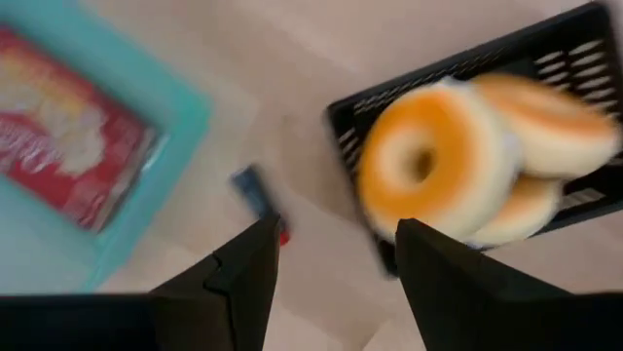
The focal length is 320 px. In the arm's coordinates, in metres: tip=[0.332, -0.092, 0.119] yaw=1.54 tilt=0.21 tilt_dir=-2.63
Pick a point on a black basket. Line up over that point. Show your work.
Black basket: pixel (561, 52)
Where the gripper would land: (343, 168)
Offset right in the image ≈ 0.139 m
Offset up in the image ≈ 0.079 m
Image right, in the arm's axes = (cos(yaw), sin(yaw)) = (cos(1.54), sin(1.54)) = (0.031, 1.000)
Image up, in the arm's axes = (-sin(yaw), cos(yaw)) = (-1.000, 0.031)
Move = offset right × image right + offset up × image up = 0.139 × (0.031, 1.000) + 0.079 × (-1.000, 0.031) = (-0.075, 0.141) m
New position = tip + move = (0.332, -0.092) + (-0.075, 0.141) = (0.257, 0.049) m
Distance to move = √((-0.075)² + 0.141²) = 0.160 m
Lined up before the move (within 0.02 m)? 0.160 ≥ 0.02, so no
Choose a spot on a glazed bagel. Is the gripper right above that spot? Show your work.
Glazed bagel: pixel (440, 159)
Where the gripper would land: (343, 168)
Offset right in the image ≈ 0.049 m
Offset up in the image ≈ 0.017 m
Image right, in the arm's axes = (cos(yaw), sin(yaw)) = (cos(1.54), sin(1.54)) = (0.031, 1.000)
Image up, in the arm's axes = (-sin(yaw), cos(yaw)) = (-1.000, 0.031)
Move = offset right × image right + offset up × image up = 0.049 × (0.031, 1.000) + 0.017 × (-1.000, 0.031) = (-0.015, 0.050) m
New position = tip + move = (0.332, -0.092) + (-0.015, 0.050) = (0.317, -0.042) m
Distance to move = √((-0.015)² + 0.050²) = 0.052 m
Lined up (within 0.02 m)? 0.052 ≥ 0.02, so no
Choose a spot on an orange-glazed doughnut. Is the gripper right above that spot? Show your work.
Orange-glazed doughnut: pixel (527, 213)
Where the gripper would land: (343, 168)
Offset right in the image ≈ 0.096 m
Offset up in the image ≈ -0.011 m
Image right, in the arm's axes = (cos(yaw), sin(yaw)) = (cos(1.54), sin(1.54)) = (0.031, 1.000)
Image up, in the arm's axes = (-sin(yaw), cos(yaw)) = (-1.000, 0.031)
Move = offset right × image right + offset up × image up = 0.096 × (0.031, 1.000) + (-0.011) × (-1.000, 0.031) = (0.014, 0.096) m
New position = tip + move = (0.332, -0.092) + (0.014, 0.096) = (0.346, 0.004) m
Distance to move = √(0.014² + 0.096²) = 0.097 m
Lined up (within 0.02 m)? 0.097 ≥ 0.02, so no
